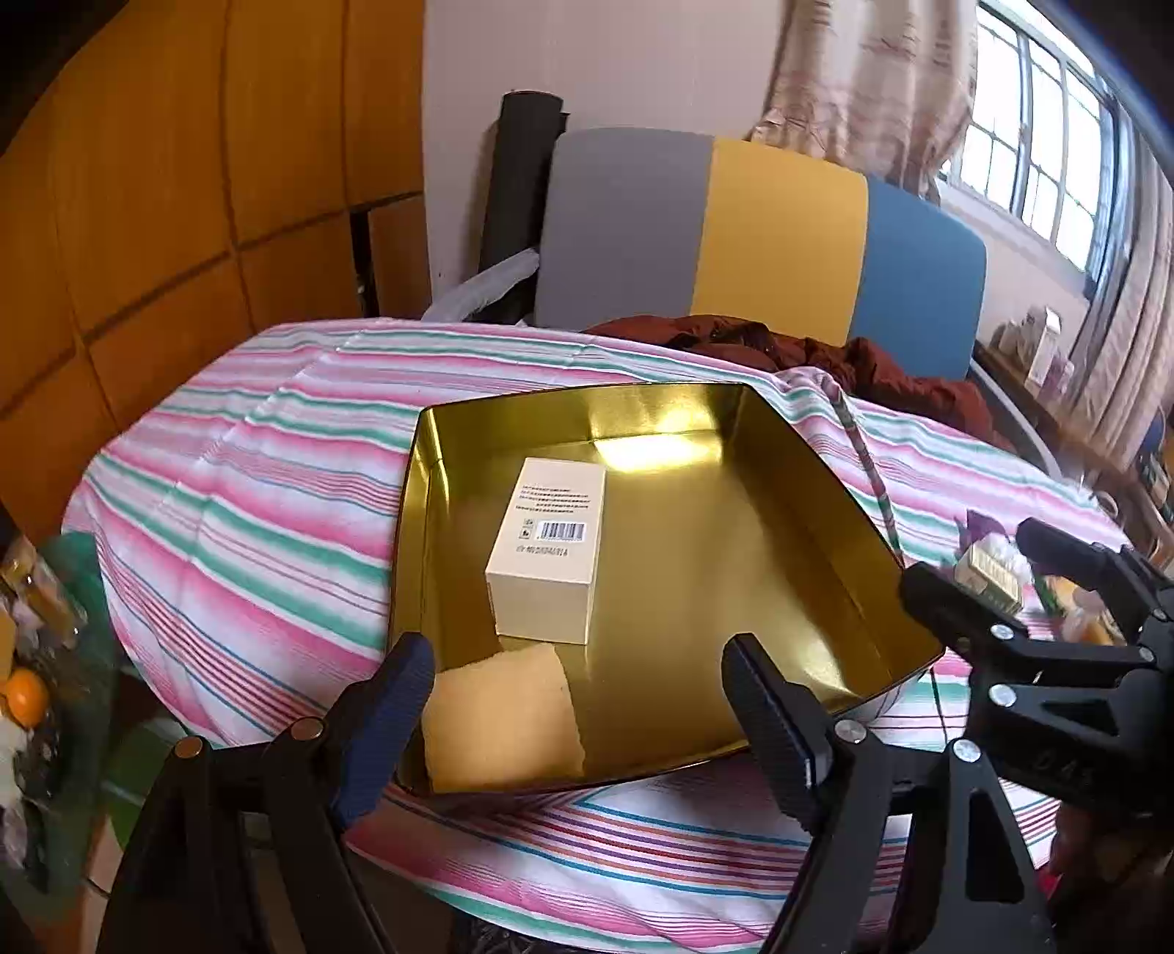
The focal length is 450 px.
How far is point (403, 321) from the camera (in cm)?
60.1
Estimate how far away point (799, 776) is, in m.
0.067
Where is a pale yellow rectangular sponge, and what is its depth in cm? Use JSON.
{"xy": [503, 723], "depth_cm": 16.8}
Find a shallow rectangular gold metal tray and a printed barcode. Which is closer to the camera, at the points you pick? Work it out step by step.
Shallow rectangular gold metal tray: at (793, 558), depth ≈ 28.9 cm
Printed barcode: at (563, 531), depth ≈ 23.0 cm
Depths: 23.0 < 28.9
Closer: printed barcode
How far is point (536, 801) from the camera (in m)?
0.156
